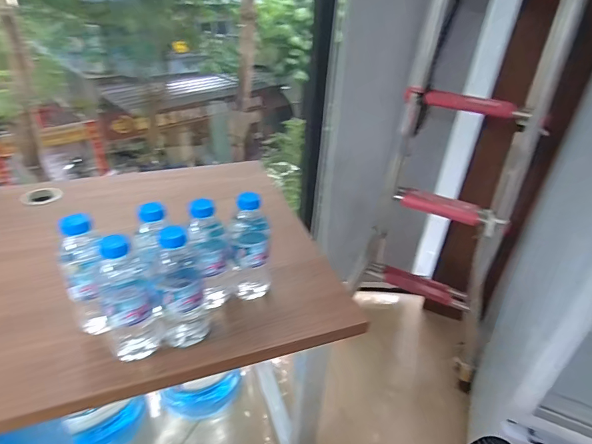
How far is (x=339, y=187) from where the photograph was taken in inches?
49.74

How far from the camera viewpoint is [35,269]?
62.7 centimetres

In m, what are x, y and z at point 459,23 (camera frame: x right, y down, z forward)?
(0.457, -0.556, 1.053)

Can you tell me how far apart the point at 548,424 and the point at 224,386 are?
0.872 meters

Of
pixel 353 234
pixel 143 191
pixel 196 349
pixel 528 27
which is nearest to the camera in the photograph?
pixel 196 349

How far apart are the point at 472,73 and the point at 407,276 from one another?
0.657m

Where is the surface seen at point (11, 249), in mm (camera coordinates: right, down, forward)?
(-467, 44, 615)

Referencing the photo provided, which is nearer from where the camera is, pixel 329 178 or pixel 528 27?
pixel 528 27

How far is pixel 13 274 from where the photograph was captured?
598mm

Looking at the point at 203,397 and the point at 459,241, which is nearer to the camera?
the point at 203,397

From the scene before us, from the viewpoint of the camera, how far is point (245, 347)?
0.540m

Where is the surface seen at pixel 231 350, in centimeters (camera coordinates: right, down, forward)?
(-9.2, 18.2, 53.4)

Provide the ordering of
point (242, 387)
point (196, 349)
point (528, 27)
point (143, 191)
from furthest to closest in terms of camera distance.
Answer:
point (242, 387) → point (528, 27) → point (143, 191) → point (196, 349)

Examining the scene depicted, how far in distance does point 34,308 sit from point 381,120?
960 mm

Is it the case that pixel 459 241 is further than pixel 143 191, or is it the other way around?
pixel 459 241

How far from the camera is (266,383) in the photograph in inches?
52.61

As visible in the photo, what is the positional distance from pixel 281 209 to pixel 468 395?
96.3cm

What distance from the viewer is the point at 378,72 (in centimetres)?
105.0

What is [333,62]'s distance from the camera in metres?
1.081

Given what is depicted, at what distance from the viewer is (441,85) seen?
3.774 ft

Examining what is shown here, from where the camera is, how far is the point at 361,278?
133.8cm

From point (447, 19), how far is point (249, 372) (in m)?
1.125

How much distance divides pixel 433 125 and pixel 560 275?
0.567 m
